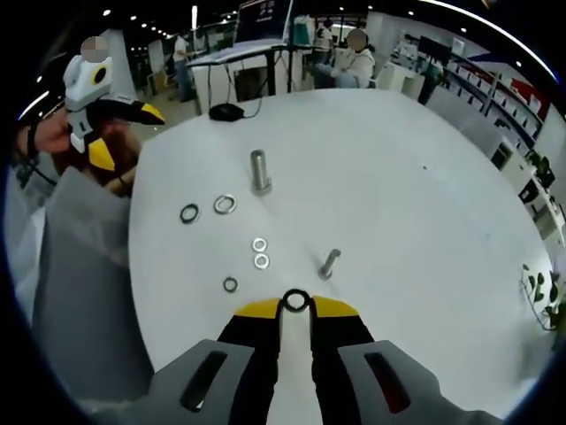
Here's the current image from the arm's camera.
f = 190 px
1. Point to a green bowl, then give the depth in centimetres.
not in this picture
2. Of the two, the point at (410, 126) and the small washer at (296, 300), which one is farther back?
the point at (410, 126)
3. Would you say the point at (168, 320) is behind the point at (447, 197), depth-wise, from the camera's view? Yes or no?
no
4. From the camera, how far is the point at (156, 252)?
22.0cm
